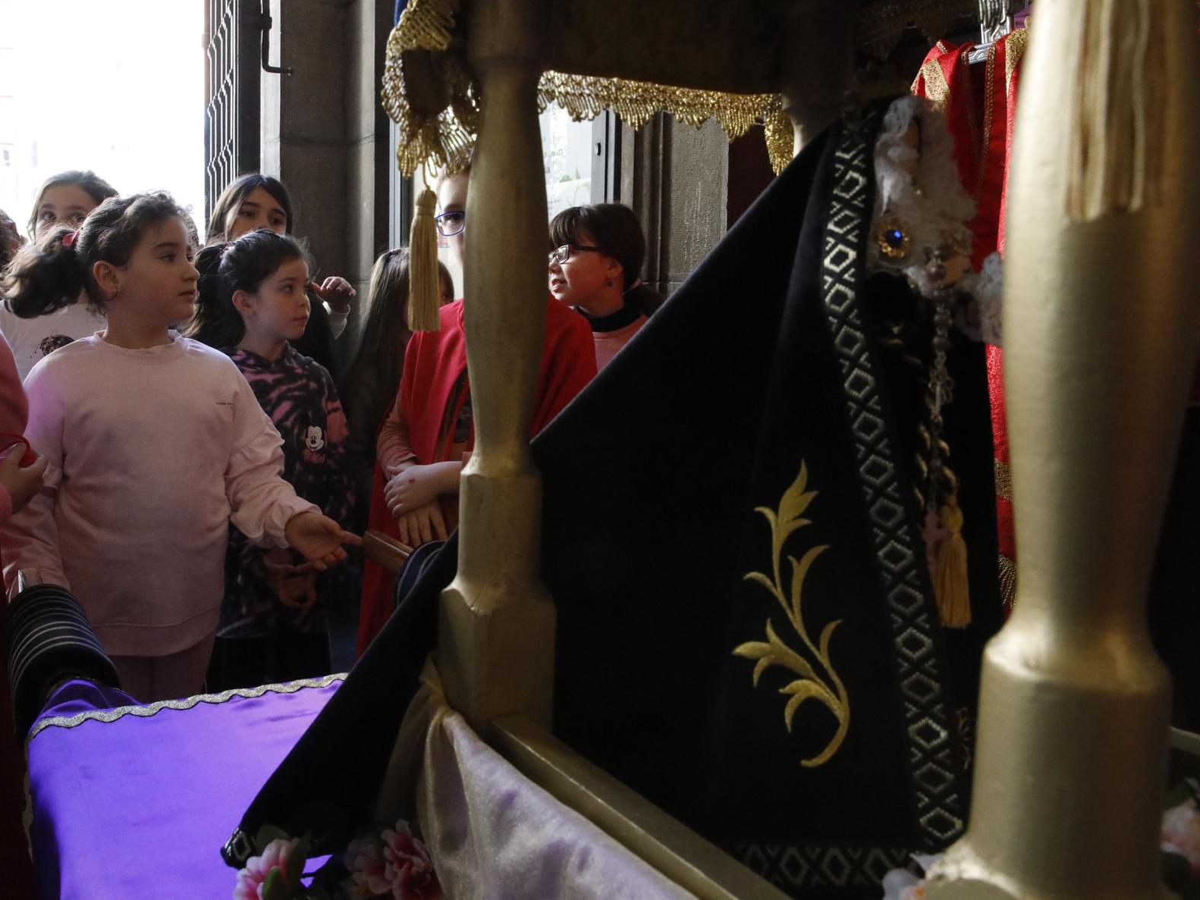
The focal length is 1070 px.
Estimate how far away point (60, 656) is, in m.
1.292
